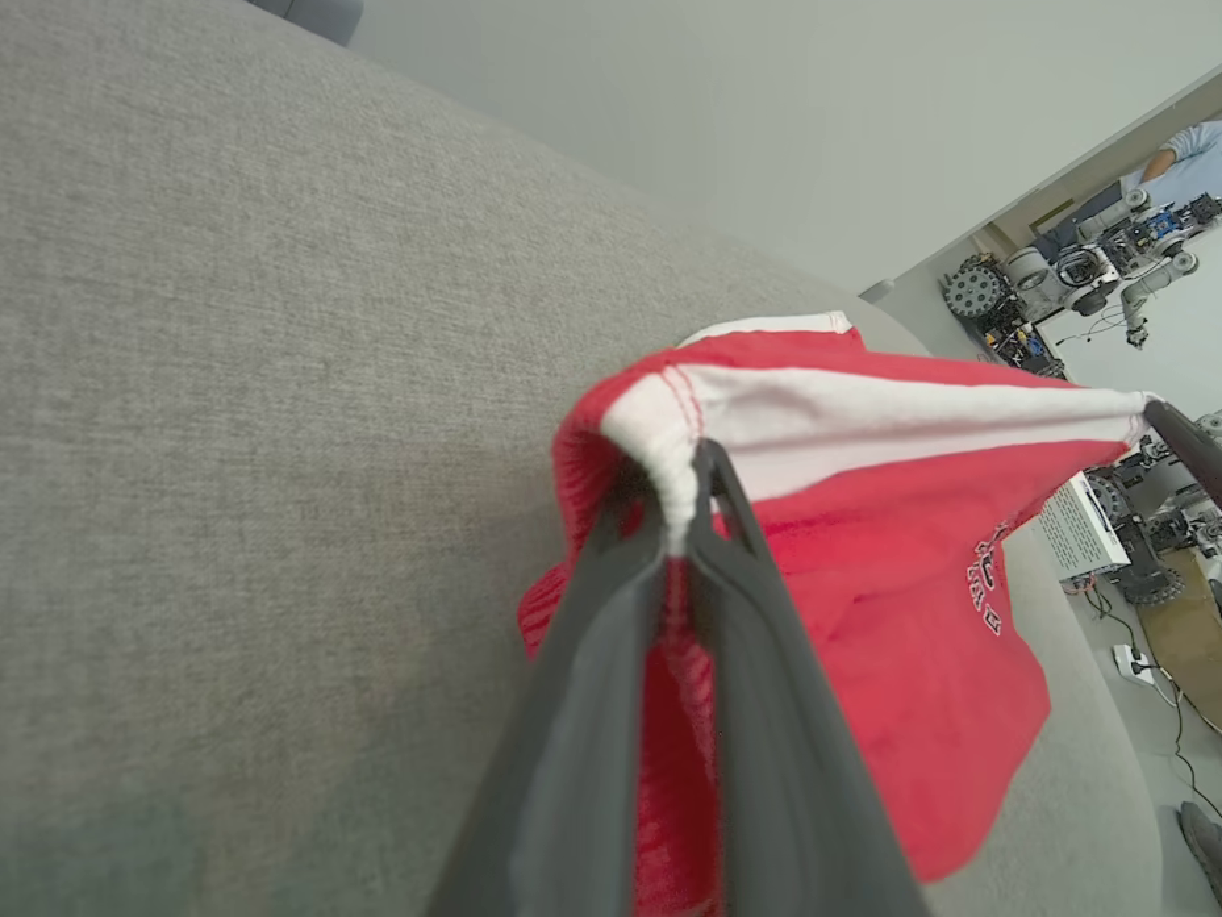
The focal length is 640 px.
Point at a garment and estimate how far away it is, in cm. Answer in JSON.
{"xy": [1213, 145], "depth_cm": 256.5}
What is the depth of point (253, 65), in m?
0.182
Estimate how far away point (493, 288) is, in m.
0.199
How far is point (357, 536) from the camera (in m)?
0.132
